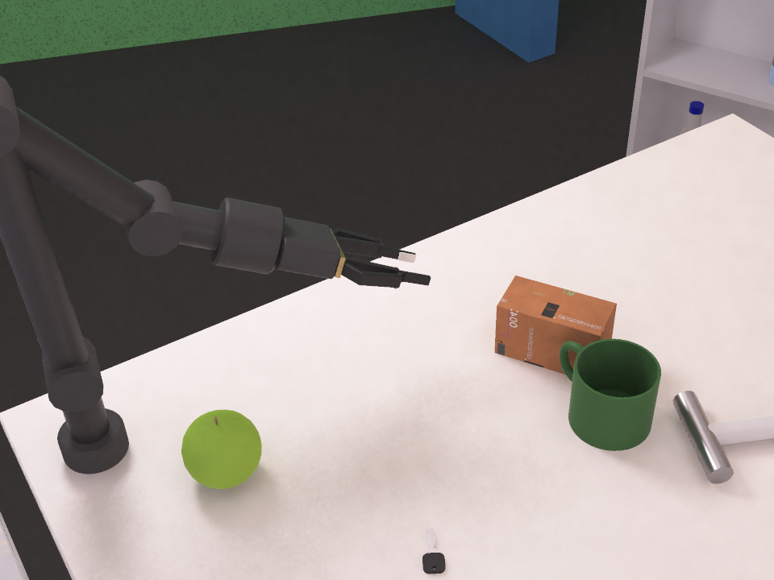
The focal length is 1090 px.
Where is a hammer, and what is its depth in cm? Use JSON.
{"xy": [717, 435], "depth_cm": 115.6}
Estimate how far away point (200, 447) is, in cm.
110.5
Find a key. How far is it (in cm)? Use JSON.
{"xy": [433, 557], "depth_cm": 107.2}
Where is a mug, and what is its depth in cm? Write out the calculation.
Position in the image: (615, 379)
Opposite edges: (608, 339), (615, 450)
Size in pixels = sqrt((615 - 608)**2 + (450 - 339)**2) = 111 px
True size ~ 12.0 cm
Depth = focal length * true size / size in pixels = 1090 * 12.0 / 111 = 117.8 cm
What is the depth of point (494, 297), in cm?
136.7
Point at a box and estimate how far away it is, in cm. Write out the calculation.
Position in the image: (548, 322)
Opposite edges: (496, 312), (597, 340)
Size in pixels = sqrt((597 - 496)**2 + (340 - 312)**2) = 105 px
True size ~ 11.9 cm
Depth = focal length * true size / size in pixels = 1090 * 11.9 / 105 = 123.5 cm
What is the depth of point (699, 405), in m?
1.19
